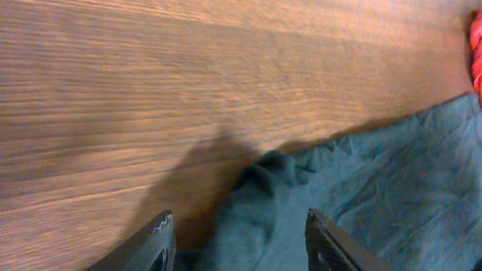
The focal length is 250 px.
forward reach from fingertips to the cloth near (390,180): 14 cm.
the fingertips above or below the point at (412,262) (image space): Above.
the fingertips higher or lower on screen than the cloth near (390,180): Lower.
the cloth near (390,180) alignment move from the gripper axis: Right 16 cm, down 8 cm.
